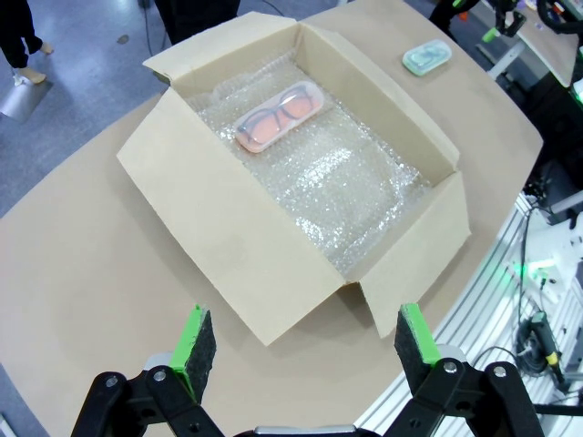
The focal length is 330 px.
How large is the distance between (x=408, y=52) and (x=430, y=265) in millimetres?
485

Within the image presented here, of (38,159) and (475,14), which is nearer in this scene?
(38,159)

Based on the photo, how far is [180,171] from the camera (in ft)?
1.318

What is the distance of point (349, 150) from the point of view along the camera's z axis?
0.529 meters

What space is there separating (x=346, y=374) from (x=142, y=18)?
7.189 feet

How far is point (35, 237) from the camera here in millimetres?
394

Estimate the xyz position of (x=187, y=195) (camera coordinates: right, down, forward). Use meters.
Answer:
(-0.131, -0.035, 0.401)

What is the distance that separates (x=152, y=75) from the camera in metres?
1.546

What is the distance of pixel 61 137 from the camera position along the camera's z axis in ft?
4.413

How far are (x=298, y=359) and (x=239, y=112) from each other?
15.01 inches

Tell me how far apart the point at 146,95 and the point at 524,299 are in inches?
70.85

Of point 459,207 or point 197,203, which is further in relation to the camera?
point 459,207

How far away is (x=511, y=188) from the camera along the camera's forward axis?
601mm

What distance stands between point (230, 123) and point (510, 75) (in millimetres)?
2685

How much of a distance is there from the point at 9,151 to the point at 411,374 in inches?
76.84

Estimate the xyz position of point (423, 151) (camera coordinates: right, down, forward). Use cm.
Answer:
(21.0, -11.4, 48.9)

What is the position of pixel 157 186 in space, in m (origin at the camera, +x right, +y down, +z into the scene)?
(-0.177, -0.049, 0.411)

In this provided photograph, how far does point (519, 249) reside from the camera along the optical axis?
2.405 feet

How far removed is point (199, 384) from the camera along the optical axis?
105 mm

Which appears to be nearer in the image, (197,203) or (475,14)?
(197,203)

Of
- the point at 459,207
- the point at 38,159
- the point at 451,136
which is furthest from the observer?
the point at 38,159

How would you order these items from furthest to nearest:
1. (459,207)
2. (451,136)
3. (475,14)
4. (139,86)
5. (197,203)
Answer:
1. (475,14)
2. (139,86)
3. (451,136)
4. (459,207)
5. (197,203)

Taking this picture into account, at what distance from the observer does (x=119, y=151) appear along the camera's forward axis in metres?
0.424
